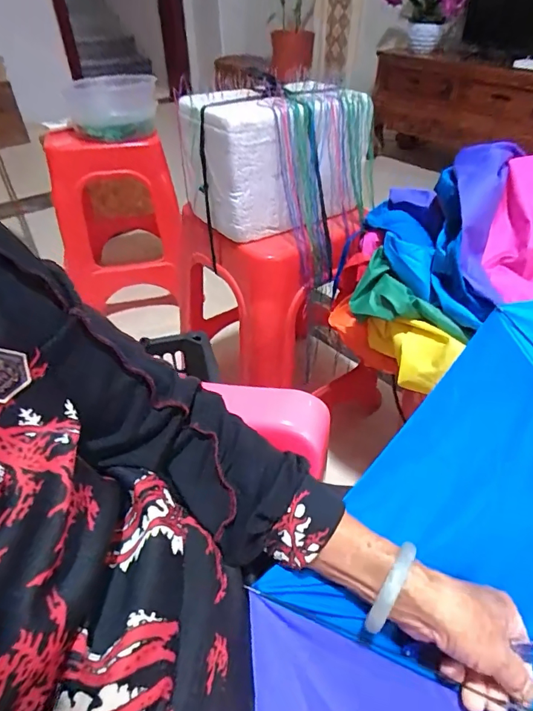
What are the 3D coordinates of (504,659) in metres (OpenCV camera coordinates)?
(0.172, 0.220, 0.295)

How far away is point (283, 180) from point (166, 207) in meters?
0.679

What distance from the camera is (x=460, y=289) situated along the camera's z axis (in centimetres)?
54.4

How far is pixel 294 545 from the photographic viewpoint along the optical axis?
0.322m

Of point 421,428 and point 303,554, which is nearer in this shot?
point 303,554

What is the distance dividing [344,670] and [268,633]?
6.4 cm

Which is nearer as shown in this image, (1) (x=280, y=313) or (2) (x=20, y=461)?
(2) (x=20, y=461)

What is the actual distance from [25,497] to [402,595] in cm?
25.2

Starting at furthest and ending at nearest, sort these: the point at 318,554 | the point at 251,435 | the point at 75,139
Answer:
1. the point at 75,139
2. the point at 251,435
3. the point at 318,554

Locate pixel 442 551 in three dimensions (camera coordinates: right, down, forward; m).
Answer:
(0.157, 0.174, 0.370)

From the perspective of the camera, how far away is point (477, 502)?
39.5cm

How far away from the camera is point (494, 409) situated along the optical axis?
1.422 feet

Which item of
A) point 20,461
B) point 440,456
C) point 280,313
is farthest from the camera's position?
point 280,313

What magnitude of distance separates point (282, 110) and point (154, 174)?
657 mm

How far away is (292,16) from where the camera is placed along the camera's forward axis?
90.01 inches

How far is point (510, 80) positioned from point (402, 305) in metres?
1.827

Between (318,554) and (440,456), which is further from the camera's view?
(440,456)

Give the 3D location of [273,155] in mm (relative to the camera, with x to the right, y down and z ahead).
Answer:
(12, -287, 642)

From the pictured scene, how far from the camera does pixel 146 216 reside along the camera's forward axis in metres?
1.535

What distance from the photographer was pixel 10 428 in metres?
0.237

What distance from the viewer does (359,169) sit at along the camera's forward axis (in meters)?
0.749

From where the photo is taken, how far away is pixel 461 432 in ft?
1.369

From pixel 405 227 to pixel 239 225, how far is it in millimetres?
250
